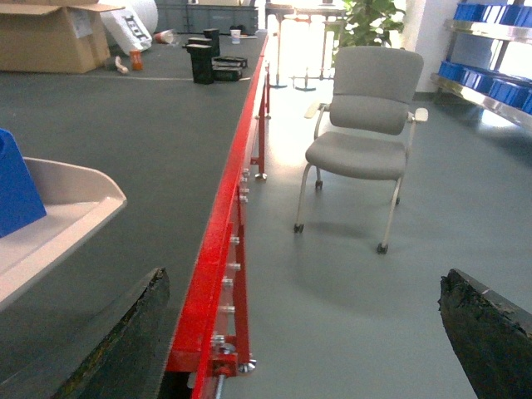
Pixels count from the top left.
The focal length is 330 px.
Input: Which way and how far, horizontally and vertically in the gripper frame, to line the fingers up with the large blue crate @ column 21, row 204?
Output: 23.3cm to the left, 7.3cm down
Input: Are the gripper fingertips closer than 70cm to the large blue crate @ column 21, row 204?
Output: yes
